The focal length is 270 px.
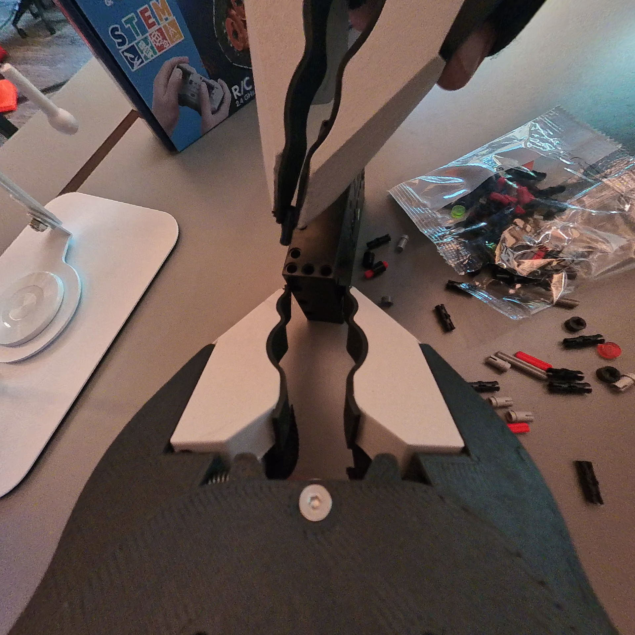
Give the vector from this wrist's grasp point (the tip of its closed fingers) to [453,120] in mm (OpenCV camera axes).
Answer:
(109, -143, 62)

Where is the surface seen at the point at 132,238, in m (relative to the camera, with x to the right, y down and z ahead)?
(-0.155, -0.066, 0.224)

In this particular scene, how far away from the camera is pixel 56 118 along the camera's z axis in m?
0.123

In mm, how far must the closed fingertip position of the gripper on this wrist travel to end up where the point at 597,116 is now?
242

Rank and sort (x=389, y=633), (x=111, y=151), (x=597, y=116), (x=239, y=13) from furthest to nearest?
1. (x=111, y=151)
2. (x=239, y=13)
3. (x=597, y=116)
4. (x=389, y=633)

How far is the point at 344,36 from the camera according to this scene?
0.104 metres

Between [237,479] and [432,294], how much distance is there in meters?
0.147

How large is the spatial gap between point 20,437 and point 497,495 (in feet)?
0.856

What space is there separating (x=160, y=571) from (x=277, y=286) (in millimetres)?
157

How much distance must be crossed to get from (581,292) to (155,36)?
1.086ft

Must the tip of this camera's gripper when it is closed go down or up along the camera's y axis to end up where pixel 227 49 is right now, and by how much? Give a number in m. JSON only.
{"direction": "up", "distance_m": 0.214}

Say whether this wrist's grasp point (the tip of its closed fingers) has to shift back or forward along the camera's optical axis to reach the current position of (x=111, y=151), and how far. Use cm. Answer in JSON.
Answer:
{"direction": "forward", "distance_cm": 13.1}

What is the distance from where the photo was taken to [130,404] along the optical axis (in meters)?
0.172

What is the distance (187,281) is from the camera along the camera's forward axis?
201 millimetres

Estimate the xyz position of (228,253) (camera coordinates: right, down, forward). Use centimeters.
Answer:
(-6.9, -4.9, 20.4)

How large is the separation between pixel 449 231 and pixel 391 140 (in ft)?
0.348

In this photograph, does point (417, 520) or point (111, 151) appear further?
point (111, 151)

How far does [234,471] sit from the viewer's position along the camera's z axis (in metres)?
0.057

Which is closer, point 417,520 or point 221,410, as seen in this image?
point 417,520

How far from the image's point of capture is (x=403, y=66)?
0.072 meters

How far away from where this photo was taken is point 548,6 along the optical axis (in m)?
0.245

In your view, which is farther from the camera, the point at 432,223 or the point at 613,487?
the point at 432,223

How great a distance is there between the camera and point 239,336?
97 millimetres

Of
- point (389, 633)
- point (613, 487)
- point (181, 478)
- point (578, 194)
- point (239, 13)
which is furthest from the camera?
point (239, 13)

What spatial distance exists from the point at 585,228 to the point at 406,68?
156 millimetres

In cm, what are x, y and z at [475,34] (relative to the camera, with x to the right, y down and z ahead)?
(4.7, -8.5, 8.0)

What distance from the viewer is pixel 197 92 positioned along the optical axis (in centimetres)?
23.6
